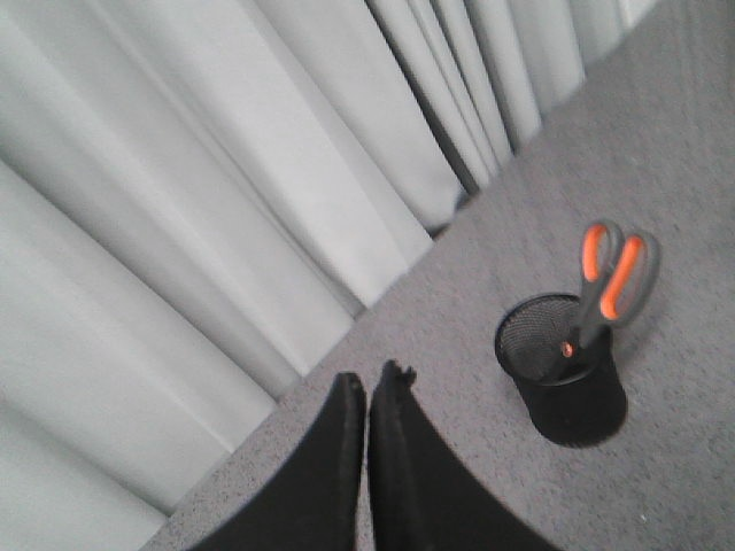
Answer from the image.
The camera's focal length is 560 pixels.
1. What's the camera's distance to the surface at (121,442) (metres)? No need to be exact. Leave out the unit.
0.55
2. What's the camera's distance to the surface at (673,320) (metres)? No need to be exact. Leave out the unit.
0.52
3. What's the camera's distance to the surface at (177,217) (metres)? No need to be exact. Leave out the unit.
0.50
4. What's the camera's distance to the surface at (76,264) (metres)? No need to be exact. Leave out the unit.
0.46
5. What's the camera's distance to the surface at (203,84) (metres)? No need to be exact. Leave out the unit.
0.51
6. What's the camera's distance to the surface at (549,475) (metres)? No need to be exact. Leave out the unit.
0.47
